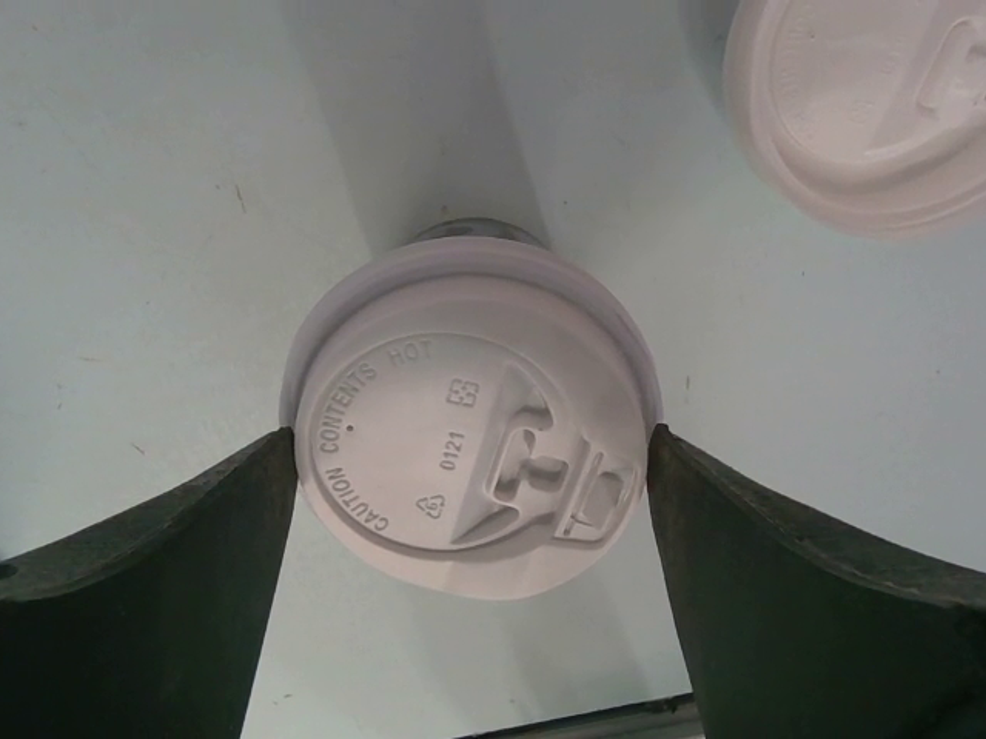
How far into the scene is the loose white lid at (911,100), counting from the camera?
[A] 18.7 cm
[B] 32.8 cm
[A] 18.7 cm

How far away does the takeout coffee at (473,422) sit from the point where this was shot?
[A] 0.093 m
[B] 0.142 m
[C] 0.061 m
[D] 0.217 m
[B] 0.142 m

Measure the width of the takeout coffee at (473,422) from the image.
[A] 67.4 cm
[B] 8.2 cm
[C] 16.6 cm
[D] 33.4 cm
[B] 8.2 cm

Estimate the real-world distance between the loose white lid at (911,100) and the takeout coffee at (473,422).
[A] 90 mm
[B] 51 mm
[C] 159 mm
[C] 159 mm

